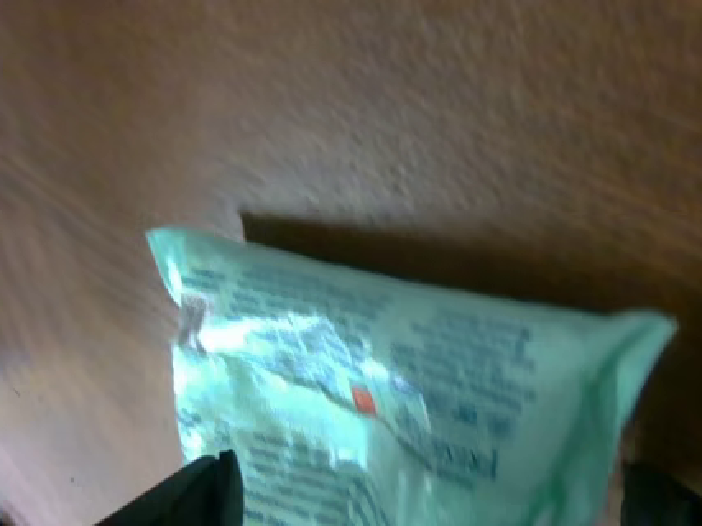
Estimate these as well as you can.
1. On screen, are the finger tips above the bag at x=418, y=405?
No.
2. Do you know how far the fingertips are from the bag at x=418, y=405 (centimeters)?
1.6 centimeters, roughly.
